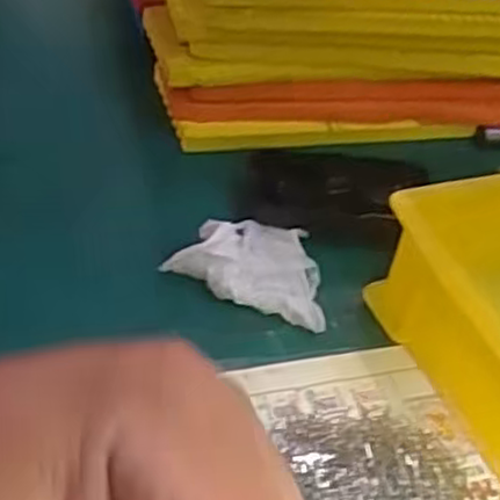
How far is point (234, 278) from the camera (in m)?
0.422
